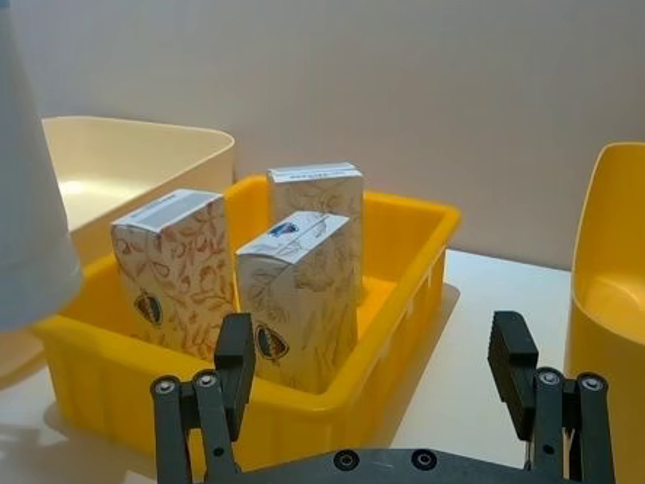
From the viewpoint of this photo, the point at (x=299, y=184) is 374 mm away.
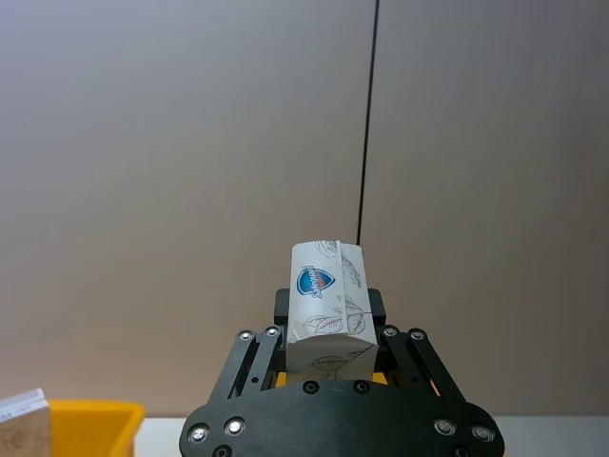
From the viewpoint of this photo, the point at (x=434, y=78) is 418 mm away.
